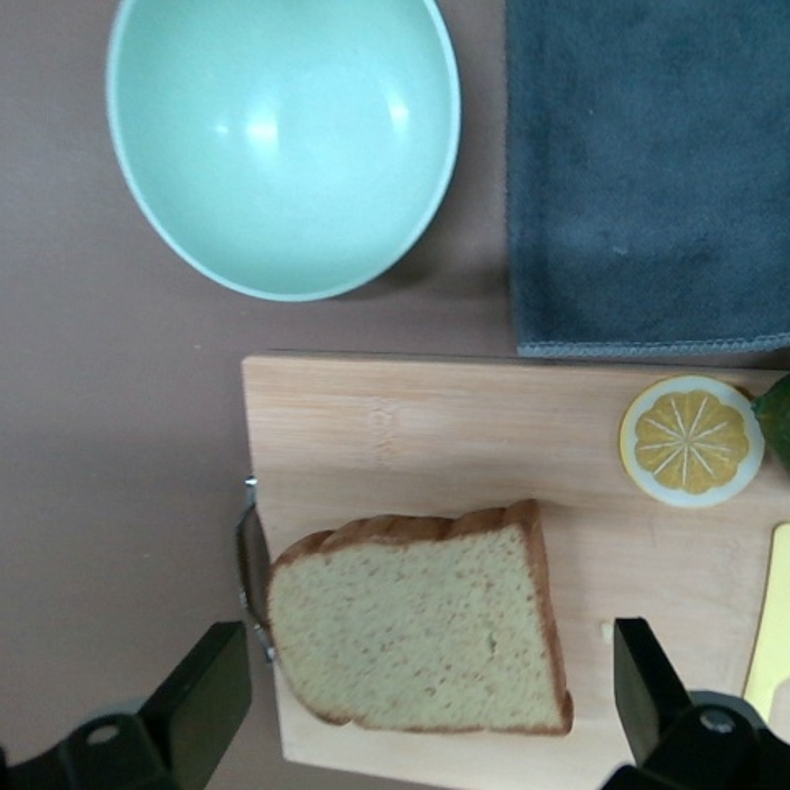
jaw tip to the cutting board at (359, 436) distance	5.8 inches
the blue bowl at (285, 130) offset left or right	Left by 2.7 inches
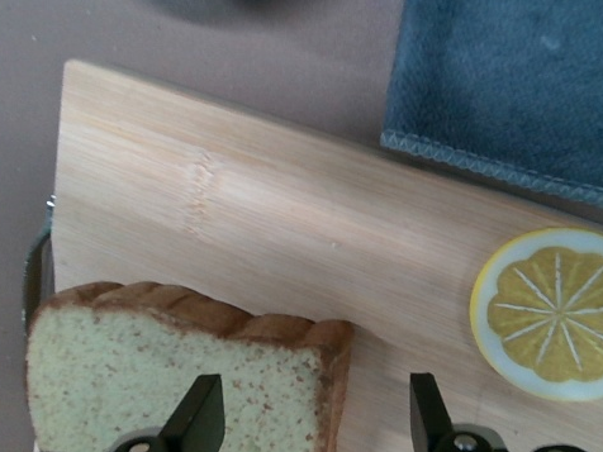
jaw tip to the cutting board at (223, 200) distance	3.1 inches
